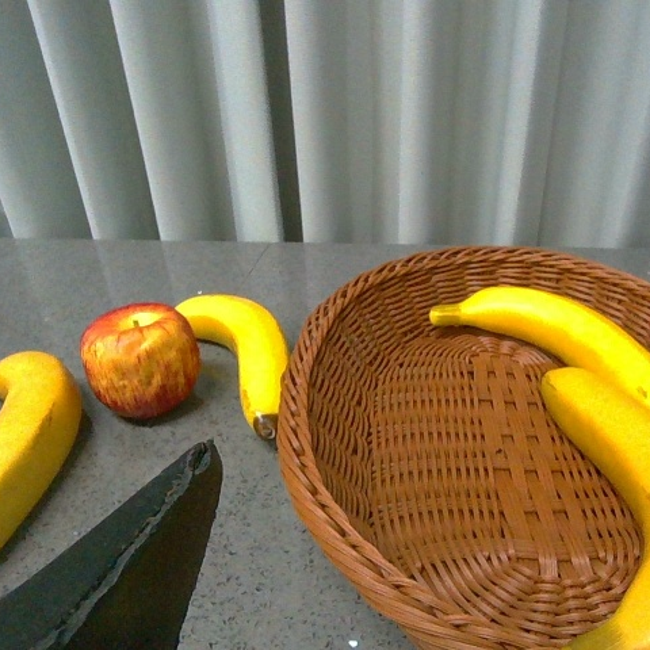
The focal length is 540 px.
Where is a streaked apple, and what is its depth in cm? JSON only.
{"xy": [138, 348], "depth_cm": 32.7}
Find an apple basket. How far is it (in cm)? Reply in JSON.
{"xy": [436, 484], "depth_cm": 29.0}
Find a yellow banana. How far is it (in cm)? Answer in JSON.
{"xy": [562, 325], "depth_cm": 37.4}
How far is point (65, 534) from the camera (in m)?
0.276
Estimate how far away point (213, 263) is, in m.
0.584
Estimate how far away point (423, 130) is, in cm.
58.1
